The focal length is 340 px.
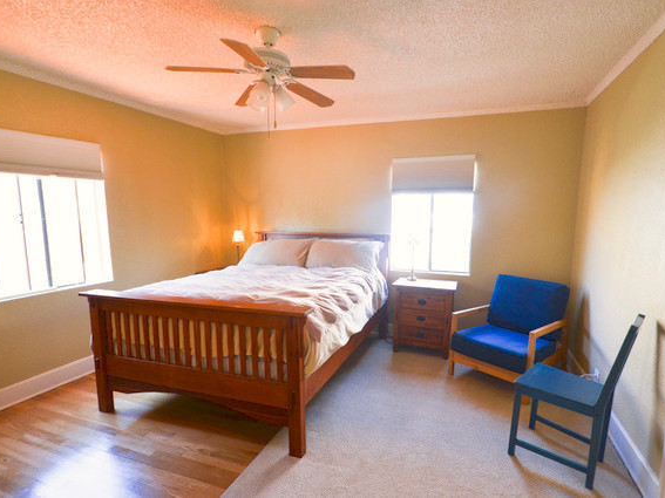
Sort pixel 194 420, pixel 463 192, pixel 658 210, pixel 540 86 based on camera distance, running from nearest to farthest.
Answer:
pixel 658 210, pixel 194 420, pixel 540 86, pixel 463 192

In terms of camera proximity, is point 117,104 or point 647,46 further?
point 117,104

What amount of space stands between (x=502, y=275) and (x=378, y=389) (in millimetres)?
1626

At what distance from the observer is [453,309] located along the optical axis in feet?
11.7

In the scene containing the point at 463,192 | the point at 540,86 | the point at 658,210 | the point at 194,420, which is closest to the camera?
the point at 658,210

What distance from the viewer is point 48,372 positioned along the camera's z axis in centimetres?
264

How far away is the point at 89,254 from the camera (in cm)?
308

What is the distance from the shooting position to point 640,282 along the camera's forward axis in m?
1.96

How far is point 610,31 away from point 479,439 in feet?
8.21

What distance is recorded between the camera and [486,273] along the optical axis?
359 centimetres

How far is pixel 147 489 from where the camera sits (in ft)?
5.45

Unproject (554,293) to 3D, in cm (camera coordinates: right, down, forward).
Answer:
(187, 38, 290)

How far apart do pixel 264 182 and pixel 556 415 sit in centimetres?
371

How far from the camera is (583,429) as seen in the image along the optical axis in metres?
2.23

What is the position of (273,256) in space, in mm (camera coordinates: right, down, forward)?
(-661, 78, 3750)

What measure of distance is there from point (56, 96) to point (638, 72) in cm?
412

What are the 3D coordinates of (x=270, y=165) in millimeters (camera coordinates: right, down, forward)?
(-798, -1063, 4267)

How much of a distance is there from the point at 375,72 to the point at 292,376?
7.17 ft

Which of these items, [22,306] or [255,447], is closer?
[255,447]

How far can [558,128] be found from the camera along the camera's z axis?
3229 millimetres

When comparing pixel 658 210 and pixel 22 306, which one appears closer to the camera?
pixel 658 210

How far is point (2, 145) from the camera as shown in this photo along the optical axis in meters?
2.32

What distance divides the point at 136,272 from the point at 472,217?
138 inches
